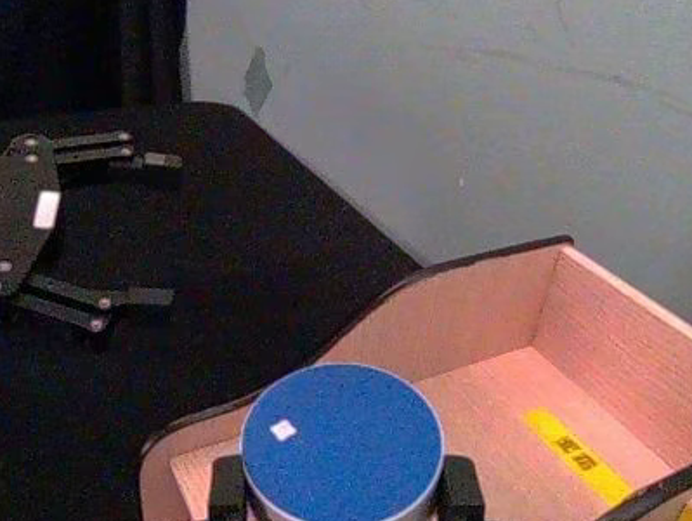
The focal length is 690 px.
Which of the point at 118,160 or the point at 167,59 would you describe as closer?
the point at 118,160

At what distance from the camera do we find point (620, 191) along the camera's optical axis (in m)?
0.37

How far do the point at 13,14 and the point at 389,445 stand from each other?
81.2 centimetres

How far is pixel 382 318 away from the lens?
260mm

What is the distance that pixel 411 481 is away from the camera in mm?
148

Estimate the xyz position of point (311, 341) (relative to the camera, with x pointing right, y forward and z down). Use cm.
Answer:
(-2.3, 44.0, 5.2)

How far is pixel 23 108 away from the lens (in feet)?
2.73

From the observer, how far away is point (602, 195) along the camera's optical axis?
38.2 centimetres

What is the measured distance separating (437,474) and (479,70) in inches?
13.57

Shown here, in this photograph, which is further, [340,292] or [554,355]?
[340,292]

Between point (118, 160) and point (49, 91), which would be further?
point (49, 91)

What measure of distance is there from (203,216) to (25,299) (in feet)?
1.02

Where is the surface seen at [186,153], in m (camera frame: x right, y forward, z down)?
(-0.158, 0.669, -0.105)

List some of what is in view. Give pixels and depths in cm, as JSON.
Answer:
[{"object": "jar", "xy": [340, 459], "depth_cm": 15.1}]

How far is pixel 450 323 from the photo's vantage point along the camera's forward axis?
0.28 m

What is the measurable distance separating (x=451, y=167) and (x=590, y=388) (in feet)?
0.77

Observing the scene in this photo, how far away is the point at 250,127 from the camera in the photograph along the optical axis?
2.444 ft

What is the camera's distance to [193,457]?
243 millimetres
